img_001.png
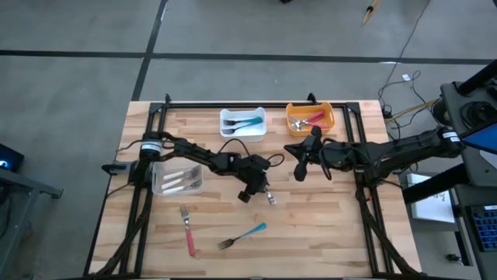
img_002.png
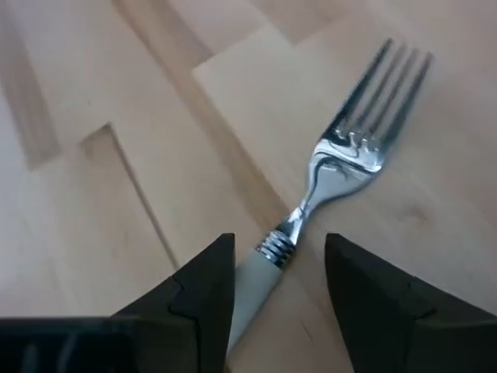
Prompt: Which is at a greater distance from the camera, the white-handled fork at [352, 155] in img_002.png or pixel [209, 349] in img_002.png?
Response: the white-handled fork at [352, 155] in img_002.png

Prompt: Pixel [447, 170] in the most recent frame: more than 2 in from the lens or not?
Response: yes

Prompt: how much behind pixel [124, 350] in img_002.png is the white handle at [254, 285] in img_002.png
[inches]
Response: 2.7 in

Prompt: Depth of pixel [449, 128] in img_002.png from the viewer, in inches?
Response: 4.4 in

